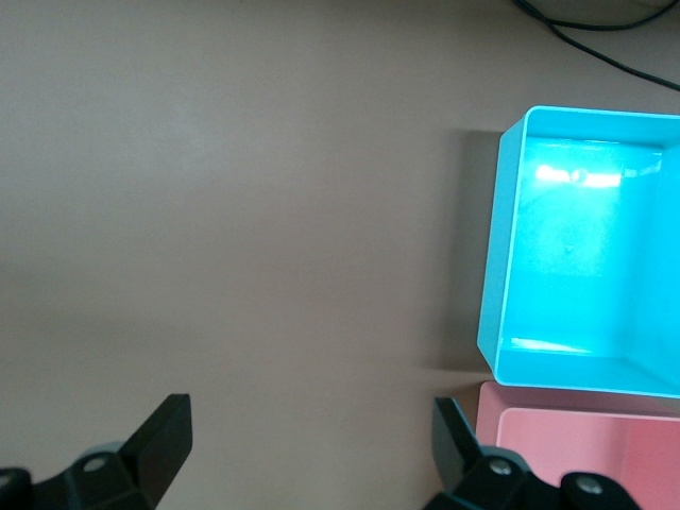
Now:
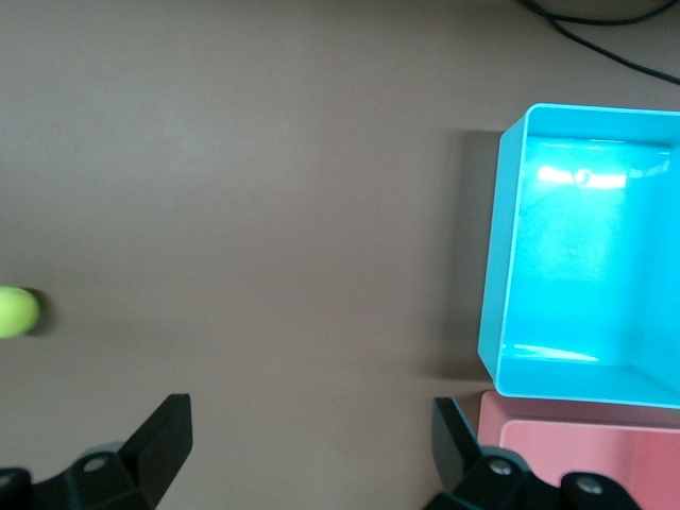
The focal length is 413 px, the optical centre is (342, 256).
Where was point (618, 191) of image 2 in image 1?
[613, 190]
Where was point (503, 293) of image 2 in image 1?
[502, 287]
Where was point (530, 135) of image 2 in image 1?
[529, 136]
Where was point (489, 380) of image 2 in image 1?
[488, 371]
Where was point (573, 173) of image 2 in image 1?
[570, 172]
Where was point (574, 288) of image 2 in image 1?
[570, 283]
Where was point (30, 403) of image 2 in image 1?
[43, 392]
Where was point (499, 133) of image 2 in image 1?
[499, 133]
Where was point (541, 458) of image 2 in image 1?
[537, 446]
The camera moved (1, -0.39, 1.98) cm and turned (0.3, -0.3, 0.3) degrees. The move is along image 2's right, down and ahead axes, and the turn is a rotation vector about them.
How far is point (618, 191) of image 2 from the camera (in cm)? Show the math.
In image 1: (613, 190)
Lens distortion: small
With the camera's turn undone = (613, 190) rotated by (-0.3, 0.3, -0.3) degrees = (616, 191)
Disparity in x = 616 − 618 = -2 px, too small to triangulate
Depth ≈ 53.0 cm
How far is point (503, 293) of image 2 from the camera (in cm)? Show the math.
In image 1: (502, 287)
Lens distortion: small
With the camera's turn undone = (502, 287) rotated by (-0.3, 0.3, -0.3) degrees = (505, 288)
Disparity in y = 288 − 293 = -5 px, too small to triangulate
Depth ≈ 46.2 cm
